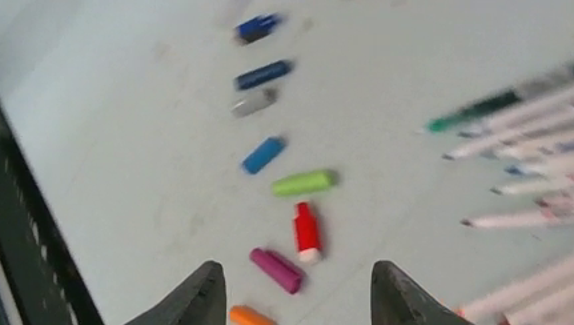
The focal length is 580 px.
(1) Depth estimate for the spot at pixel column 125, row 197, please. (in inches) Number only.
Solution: 18.4
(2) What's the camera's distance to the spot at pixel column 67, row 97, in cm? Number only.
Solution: 55.5
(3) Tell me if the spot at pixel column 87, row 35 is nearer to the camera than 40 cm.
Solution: No.
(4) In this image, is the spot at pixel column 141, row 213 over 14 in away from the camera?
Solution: Yes.
